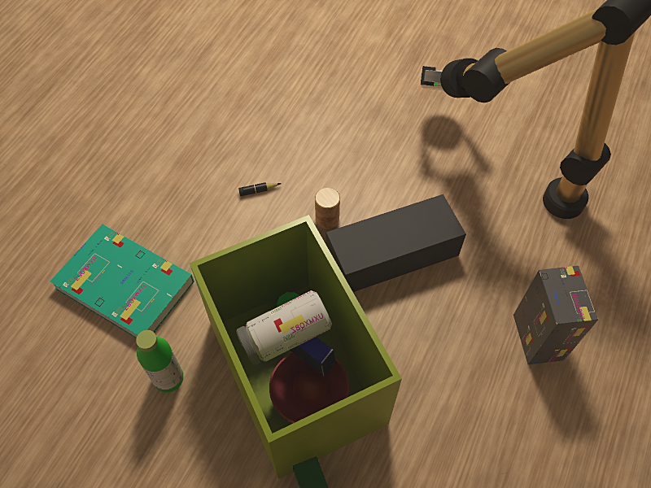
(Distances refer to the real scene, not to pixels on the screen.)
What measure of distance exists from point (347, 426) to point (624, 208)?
0.736 meters

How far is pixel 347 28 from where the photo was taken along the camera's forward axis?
1605 millimetres

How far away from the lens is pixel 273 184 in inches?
53.32

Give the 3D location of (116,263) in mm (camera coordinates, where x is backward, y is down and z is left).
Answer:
(-1243, 35, 383)

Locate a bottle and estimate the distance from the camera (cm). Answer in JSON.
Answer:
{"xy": [159, 361], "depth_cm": 104.3}

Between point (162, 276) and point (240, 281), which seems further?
point (162, 276)

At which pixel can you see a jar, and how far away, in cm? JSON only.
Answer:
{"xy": [284, 328], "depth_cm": 100.2}

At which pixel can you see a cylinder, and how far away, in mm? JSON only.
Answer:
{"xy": [327, 207], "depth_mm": 1253}

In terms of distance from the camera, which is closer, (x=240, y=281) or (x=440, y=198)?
(x=240, y=281)

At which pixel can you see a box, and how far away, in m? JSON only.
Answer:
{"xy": [554, 315], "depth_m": 1.035}

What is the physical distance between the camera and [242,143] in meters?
1.425

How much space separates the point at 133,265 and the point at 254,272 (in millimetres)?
264

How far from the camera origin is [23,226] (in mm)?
1318

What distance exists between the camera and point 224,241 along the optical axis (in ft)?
4.267

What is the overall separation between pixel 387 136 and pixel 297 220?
1.489ft

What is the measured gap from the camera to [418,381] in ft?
3.802

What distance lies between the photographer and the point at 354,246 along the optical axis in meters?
1.205

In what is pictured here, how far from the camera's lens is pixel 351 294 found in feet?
3.273

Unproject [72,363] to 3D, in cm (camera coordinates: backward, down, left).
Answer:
(-117.3, 20.8, 43.8)

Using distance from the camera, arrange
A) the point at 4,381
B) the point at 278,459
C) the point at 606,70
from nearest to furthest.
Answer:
the point at 278,459 < the point at 606,70 < the point at 4,381

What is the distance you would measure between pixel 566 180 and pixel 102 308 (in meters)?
0.881
